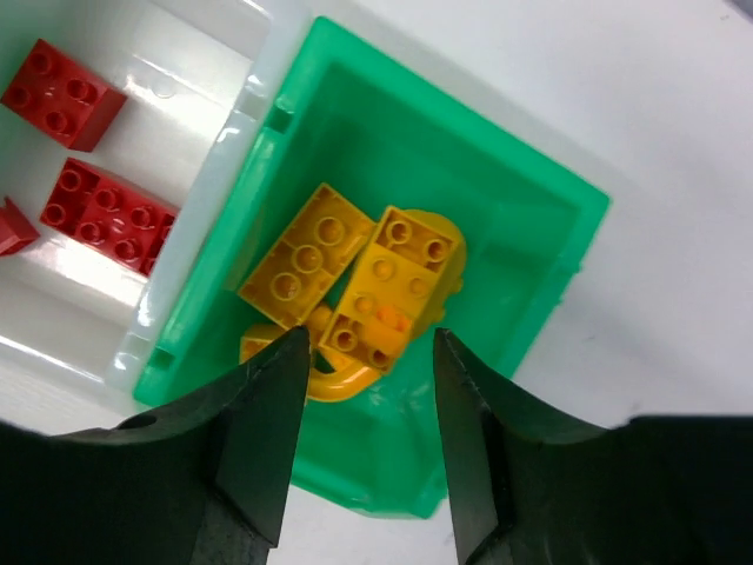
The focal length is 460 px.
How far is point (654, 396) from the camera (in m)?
0.27
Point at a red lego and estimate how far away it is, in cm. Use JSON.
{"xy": [53, 93], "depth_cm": 18.9}
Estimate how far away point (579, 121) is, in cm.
23.9
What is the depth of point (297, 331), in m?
0.14
